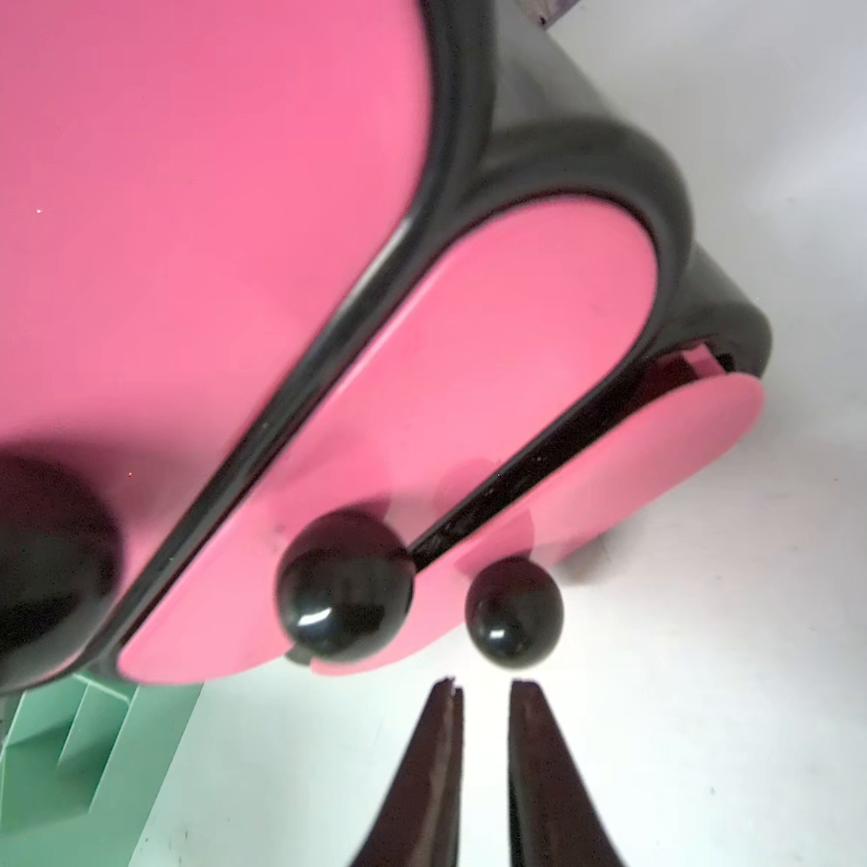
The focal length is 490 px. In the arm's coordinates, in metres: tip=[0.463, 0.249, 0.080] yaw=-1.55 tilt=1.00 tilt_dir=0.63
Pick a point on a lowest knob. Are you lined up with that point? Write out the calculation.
Lowest knob: pixel (515, 623)
Going straight down, the gripper lands at: (646, 667)
Offset right in the picture ≈ -0.013 m
Offset up in the picture ≈ 0.013 m
Picture right, in the arm's axes = (cos(yaw), sin(yaw)) = (cos(-1.55), sin(-1.55)) = (0.021, -1.000)
Picture up, in the arm's axes = (-sin(yaw), cos(yaw)) = (1.000, 0.021)
Move = offset right · picture right + offset up · picture up = -0.013 · (0.021, -1.000) + 0.013 · (1.000, 0.021) = (0.013, 0.013) m
New position = tip + move = (0.463, 0.249) + (0.013, 0.013) = (0.476, 0.262) m
Length of the move = √(0.013² + 0.013²) = 0.018 m
Lined up (within 0.02 m)? 0.018 < 0.02, so yes
